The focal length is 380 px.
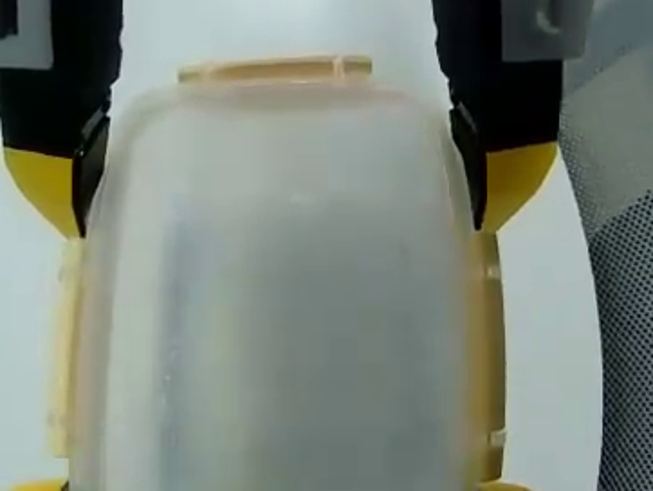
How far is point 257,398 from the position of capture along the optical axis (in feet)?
0.433

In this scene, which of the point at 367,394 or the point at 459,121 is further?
the point at 367,394

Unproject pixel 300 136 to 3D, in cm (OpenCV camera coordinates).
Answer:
(-1.1, -4.8, 16.4)

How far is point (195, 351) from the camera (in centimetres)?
13.5

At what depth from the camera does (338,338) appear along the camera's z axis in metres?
0.139

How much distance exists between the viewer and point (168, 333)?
0.444ft

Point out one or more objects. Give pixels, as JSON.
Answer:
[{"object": "clear container", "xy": [273, 376]}]

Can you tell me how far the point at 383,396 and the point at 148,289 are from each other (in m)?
0.099

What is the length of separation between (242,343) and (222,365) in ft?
0.037

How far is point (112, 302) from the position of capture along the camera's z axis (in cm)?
13.4

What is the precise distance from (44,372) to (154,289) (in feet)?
0.285

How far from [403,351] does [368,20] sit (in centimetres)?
21.0

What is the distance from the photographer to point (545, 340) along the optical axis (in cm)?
15.5

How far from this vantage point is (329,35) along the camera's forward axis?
0.217 metres

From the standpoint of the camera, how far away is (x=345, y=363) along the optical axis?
5.35 inches

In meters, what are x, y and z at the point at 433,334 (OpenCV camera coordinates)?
(0.040, 0.032, 0.135)

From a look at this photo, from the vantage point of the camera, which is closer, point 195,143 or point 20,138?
point 20,138

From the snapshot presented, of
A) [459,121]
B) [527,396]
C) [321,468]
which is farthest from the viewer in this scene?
[527,396]
